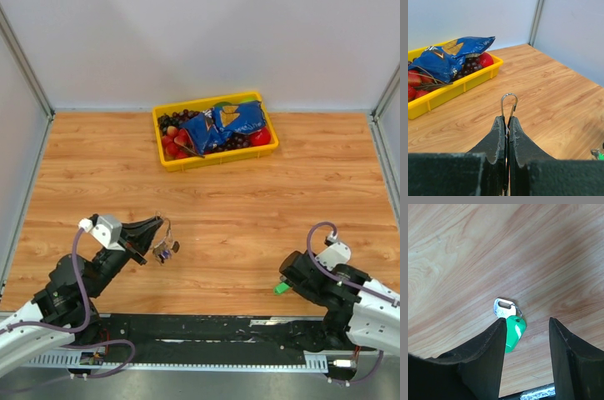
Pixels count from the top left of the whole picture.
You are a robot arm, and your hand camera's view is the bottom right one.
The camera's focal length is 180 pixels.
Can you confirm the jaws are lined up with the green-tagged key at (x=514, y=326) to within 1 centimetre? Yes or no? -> No.
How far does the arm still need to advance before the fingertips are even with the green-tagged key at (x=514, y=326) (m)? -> 0.009 metres.
